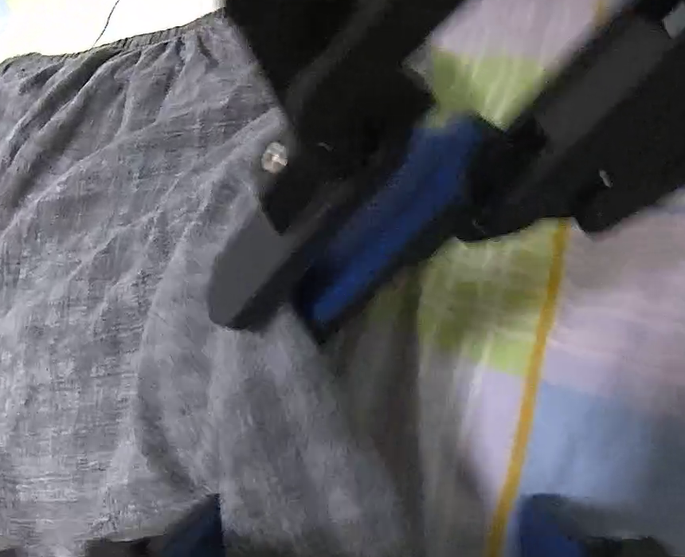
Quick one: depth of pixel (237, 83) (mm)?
265 mm.
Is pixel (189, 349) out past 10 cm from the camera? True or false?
True.
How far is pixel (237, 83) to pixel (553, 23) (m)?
0.151 m.
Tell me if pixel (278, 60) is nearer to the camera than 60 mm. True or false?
False.
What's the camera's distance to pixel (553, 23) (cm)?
25.6 cm.
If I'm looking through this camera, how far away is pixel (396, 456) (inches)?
6.1 in.
